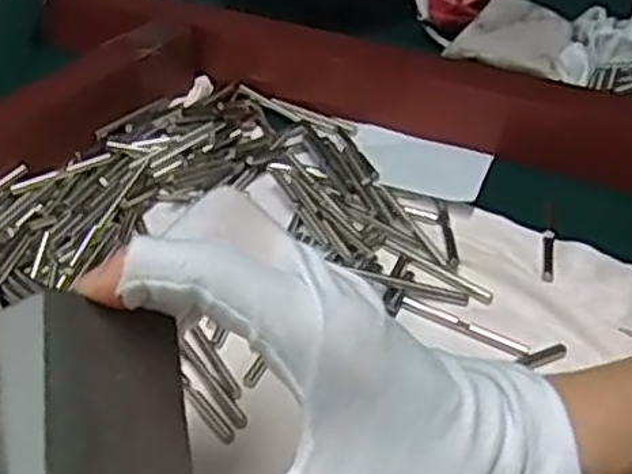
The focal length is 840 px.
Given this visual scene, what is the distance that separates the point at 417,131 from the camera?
1.519ft

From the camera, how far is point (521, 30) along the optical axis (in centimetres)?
53.3

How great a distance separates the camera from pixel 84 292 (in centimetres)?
21.3

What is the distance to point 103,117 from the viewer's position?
43.1 centimetres

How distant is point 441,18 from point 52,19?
23.8 cm

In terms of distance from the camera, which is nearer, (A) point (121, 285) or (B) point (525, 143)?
(A) point (121, 285)

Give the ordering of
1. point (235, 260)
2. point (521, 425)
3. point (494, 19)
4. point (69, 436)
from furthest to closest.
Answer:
1. point (494, 19)
2. point (521, 425)
3. point (235, 260)
4. point (69, 436)

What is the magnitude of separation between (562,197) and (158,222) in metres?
0.205

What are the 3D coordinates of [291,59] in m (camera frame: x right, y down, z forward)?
(-0.014, -0.099, 0.468)

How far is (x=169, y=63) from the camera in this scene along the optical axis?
45.8 cm

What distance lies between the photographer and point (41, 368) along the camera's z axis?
0.198m

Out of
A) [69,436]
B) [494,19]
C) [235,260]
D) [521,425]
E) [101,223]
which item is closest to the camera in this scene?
[69,436]

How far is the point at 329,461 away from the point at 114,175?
0.238 meters

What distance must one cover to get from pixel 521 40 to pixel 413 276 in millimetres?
215

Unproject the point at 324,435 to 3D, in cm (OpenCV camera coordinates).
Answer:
(0.2, 5.1, 21.6)

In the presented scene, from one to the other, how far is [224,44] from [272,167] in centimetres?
9.7

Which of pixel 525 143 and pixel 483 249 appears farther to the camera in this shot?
pixel 525 143

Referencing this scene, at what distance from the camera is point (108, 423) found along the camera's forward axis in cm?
20.7

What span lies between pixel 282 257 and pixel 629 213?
0.272m

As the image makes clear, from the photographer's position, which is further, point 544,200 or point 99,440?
point 544,200

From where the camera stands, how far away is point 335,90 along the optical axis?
467mm

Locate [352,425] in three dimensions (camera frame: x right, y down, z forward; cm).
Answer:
(0.9, 4.8, 21.6)

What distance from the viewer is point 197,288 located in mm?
210
